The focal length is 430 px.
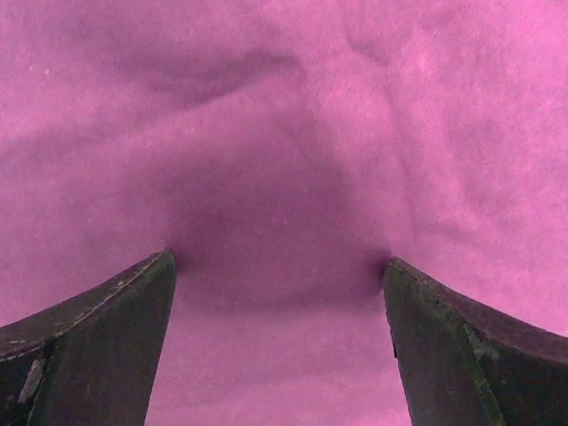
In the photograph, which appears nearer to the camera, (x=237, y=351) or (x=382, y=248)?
(x=382, y=248)

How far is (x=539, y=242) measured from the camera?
141mm

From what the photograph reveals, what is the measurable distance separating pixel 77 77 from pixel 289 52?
0.059m

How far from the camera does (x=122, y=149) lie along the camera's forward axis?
0.423 feet

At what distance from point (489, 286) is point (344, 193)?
0.209ft

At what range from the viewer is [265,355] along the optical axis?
0.558ft

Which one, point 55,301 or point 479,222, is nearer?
point 479,222

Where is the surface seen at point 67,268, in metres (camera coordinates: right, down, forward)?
(-0.076, 0.020, 0.152)

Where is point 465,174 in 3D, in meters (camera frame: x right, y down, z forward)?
(0.055, -0.011, 0.130)

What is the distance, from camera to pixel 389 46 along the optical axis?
0.112 meters

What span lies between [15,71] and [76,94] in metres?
0.017

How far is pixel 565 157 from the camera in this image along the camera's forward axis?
0.126m

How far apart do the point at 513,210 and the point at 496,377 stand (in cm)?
8.0

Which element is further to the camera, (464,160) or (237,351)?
(237,351)

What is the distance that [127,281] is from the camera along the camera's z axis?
0.113 metres

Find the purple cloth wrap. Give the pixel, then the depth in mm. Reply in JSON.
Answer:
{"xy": [290, 75], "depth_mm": 117}

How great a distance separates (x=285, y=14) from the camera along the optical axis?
109mm

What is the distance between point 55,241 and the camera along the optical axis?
0.146 meters
